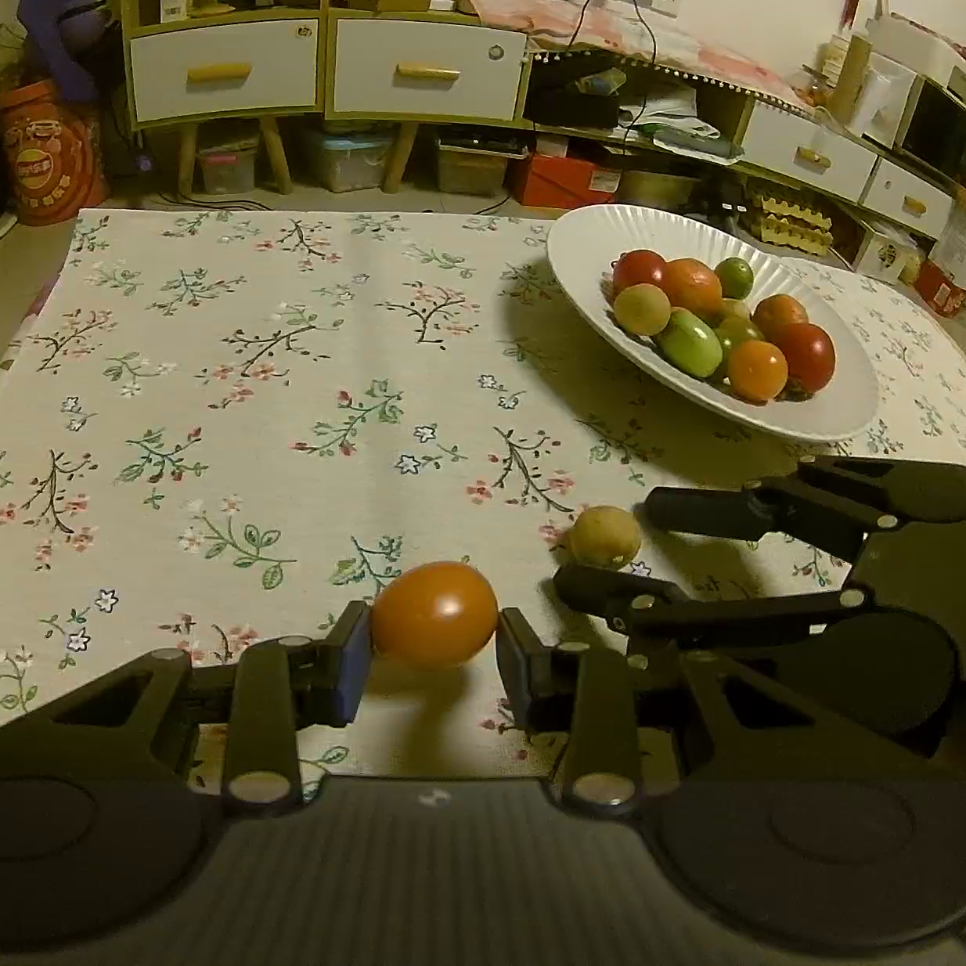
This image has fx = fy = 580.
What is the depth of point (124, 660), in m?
0.17
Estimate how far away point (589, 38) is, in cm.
85.9
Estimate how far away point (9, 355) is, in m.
0.26
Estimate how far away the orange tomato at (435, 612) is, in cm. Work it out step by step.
True size ≈ 2.8 cm
Endpoints: (435, 562), (435, 668)
Apparent size = 668 − 562 = 106 px
Distance = focal length × true size ÷ apparent size = 580 × 2.8 ÷ 106 = 15.3 cm
